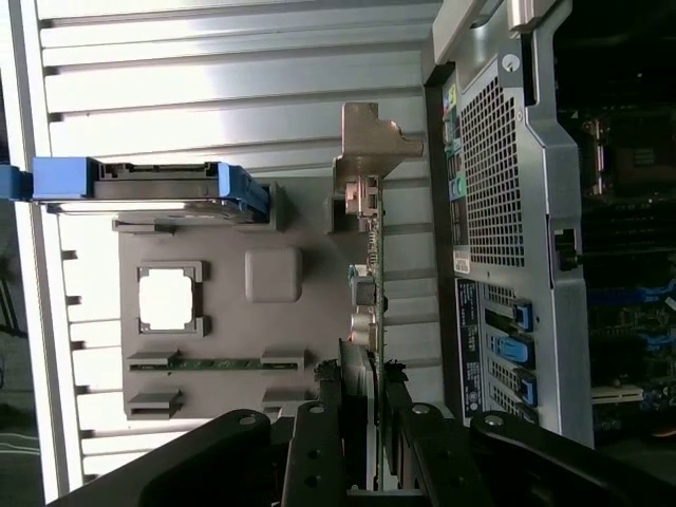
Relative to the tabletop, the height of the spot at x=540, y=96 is 14 cm.
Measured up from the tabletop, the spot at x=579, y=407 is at 16 cm.
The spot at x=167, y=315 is 2 cm above the tabletop.
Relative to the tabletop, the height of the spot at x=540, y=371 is 14 cm.
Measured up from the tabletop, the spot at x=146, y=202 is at 15 cm.
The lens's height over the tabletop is 36 cm.
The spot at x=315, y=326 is 0 cm above the tabletop.
